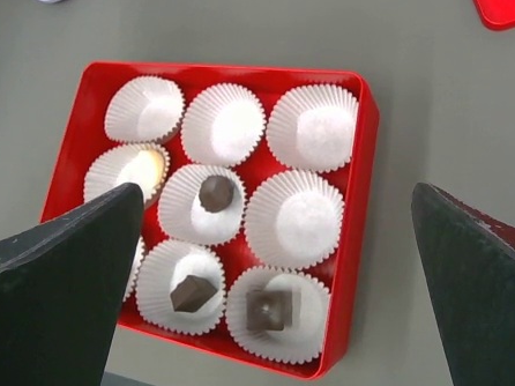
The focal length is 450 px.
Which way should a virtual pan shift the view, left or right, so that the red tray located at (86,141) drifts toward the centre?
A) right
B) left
B) left
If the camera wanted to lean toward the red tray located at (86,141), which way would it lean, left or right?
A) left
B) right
A) left
